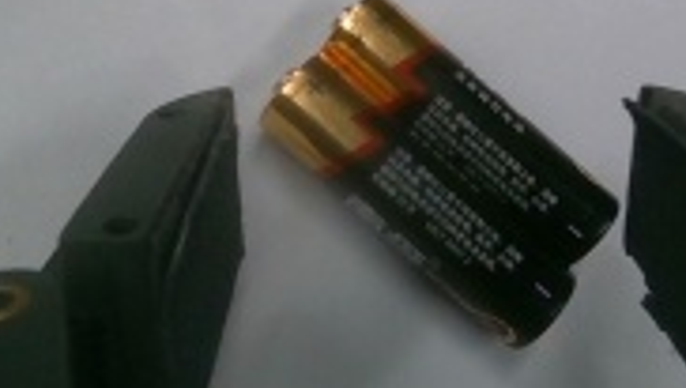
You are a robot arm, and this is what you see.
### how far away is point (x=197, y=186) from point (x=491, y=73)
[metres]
0.074

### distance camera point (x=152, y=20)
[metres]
0.126

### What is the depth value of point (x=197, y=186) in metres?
0.082

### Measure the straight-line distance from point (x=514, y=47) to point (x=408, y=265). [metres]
0.045

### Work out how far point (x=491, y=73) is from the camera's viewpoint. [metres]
0.140

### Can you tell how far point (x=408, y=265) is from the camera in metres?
0.128

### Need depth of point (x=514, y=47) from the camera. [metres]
0.143

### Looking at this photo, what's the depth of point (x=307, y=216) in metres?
0.125

